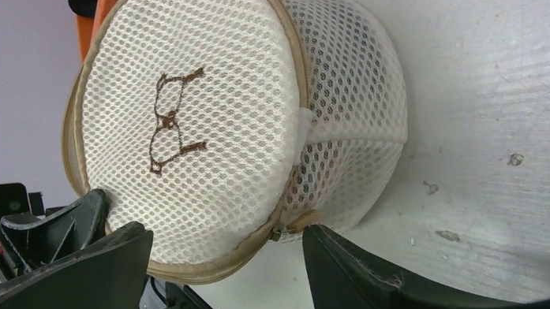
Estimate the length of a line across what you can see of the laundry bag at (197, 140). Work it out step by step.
Physical span ≈ 20.3 cm
Endpoints: (63, 140), (405, 140)
Span in pixels = 405 - 63 = 342 px
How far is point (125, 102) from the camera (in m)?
0.186
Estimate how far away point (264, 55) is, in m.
0.130
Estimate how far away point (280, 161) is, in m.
0.127
